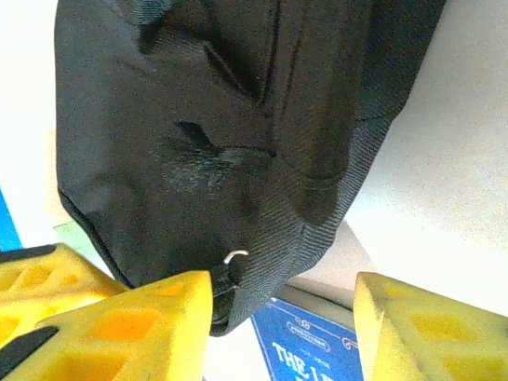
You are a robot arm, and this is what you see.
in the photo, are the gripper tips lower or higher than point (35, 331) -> Higher.
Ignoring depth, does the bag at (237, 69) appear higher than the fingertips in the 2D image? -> Yes.
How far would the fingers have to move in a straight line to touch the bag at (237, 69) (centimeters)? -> 11.0 cm.
